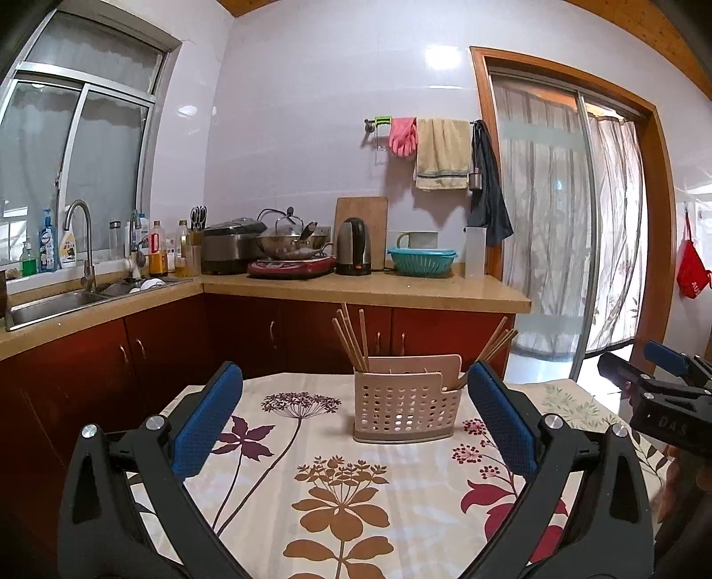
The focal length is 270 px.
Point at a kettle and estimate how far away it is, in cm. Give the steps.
Pixel: (354, 246)
Edges: (336, 246), (370, 246)
Size in the image = 370 - 336 = 34 px
True size ~ 13.5 cm
Depth = focal length * true size / size in the image = 270 * 13.5 / 34 = 107.2 cm
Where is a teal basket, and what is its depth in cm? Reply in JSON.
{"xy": [422, 262], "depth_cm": 101.9}
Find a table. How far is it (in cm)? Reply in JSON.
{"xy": [338, 499], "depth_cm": 29.4}
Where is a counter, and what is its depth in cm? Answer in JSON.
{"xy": [365, 290], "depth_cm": 80.3}
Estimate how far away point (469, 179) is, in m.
1.072
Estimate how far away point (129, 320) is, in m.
0.600
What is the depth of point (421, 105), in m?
1.131
